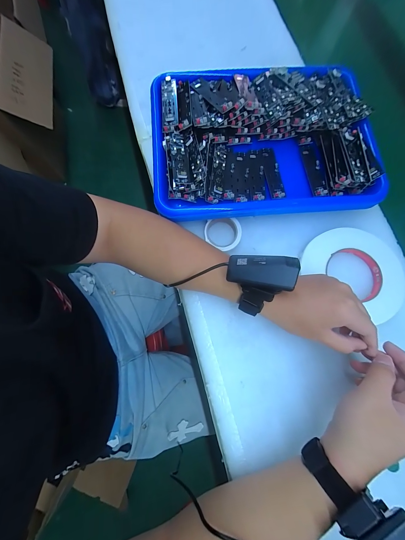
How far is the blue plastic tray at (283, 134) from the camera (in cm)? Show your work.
Edge pixels: (152, 149), (373, 134)
Actual span ≈ 33.7 cm
Span in the image = sqrt((373 - 152)^2 + (149 - 134)^2) = 222 px
Focal length ≈ 220 px
Distance = focal length * actual span / span in the image = 220 * 33.7 / 222 = 33.4 cm
